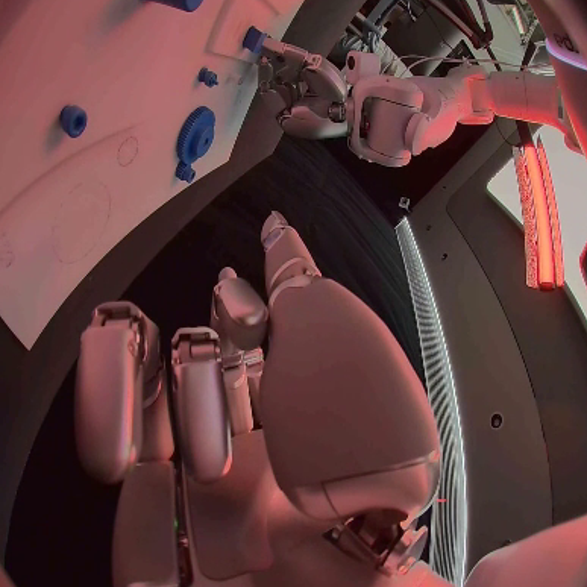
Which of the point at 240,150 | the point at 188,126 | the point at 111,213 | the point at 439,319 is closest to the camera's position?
the point at 111,213

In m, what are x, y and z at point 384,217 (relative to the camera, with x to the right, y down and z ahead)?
(1.200, -0.808, 2.497)

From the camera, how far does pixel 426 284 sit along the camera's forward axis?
184.8 cm

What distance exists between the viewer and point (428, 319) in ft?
5.388

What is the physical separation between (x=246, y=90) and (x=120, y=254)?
0.871 ft

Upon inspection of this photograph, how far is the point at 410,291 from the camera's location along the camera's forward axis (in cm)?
197.2

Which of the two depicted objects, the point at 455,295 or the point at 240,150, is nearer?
the point at 240,150

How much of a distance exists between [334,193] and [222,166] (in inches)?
61.20

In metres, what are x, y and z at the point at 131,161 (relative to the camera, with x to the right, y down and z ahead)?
(-0.148, -0.101, 0.139)

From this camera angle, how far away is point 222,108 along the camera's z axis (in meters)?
0.234

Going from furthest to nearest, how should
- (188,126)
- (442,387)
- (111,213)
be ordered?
(442,387)
(188,126)
(111,213)

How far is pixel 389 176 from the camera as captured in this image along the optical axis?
233.0 centimetres

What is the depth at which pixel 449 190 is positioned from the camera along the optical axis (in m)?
2.007

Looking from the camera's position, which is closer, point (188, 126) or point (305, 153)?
point (188, 126)

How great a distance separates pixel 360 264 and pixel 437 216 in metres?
1.521

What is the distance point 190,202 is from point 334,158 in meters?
2.432

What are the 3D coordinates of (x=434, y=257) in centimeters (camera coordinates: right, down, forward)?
(151.4, -32.8, 189.7)

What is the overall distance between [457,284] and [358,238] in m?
1.000

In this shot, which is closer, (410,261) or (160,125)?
(160,125)

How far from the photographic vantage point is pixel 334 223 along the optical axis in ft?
4.809

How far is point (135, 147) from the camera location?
135 millimetres

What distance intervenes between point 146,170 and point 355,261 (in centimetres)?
138.3

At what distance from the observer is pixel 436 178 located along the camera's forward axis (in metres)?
2.228
